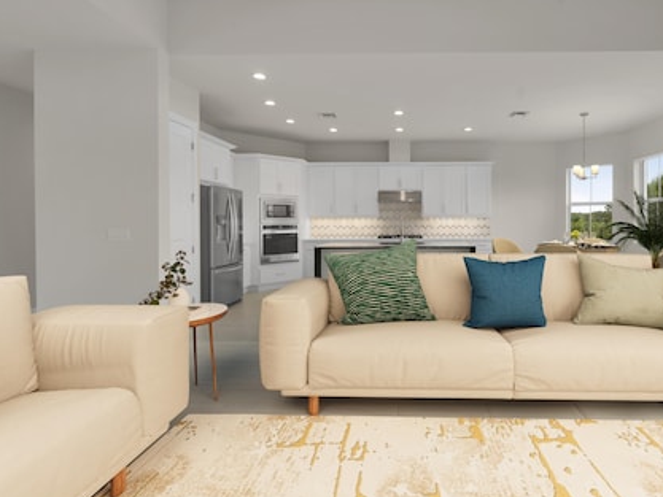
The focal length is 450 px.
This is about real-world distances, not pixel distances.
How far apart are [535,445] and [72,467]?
5.70 ft

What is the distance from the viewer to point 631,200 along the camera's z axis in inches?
259

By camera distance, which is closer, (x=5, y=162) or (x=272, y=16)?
(x=272, y=16)

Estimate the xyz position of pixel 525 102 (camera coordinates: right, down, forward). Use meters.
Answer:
(2.38, -1.79, 5.17)

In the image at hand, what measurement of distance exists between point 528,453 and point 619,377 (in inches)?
26.2

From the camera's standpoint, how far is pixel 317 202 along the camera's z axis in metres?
8.10

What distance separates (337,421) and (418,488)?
69cm

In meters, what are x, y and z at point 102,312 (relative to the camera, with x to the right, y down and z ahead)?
(-0.90, 0.25, 2.02)

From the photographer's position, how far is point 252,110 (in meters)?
5.95

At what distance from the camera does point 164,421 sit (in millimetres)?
2007

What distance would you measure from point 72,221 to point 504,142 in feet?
22.0

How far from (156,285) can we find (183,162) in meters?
1.41

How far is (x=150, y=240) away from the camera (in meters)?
3.90

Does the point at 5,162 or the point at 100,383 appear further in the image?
the point at 5,162

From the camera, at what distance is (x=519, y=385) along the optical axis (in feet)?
7.33

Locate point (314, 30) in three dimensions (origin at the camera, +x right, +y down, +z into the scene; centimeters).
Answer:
(-13, -183, 377)

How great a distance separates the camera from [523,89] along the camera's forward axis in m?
4.64

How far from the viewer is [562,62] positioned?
3.70 metres

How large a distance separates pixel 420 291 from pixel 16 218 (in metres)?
4.98

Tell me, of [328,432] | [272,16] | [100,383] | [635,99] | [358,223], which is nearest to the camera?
[100,383]

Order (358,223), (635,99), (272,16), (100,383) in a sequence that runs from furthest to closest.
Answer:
1. (358,223)
2. (635,99)
3. (272,16)
4. (100,383)

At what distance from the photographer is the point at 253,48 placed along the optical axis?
387 centimetres

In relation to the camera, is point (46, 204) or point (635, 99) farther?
point (635, 99)
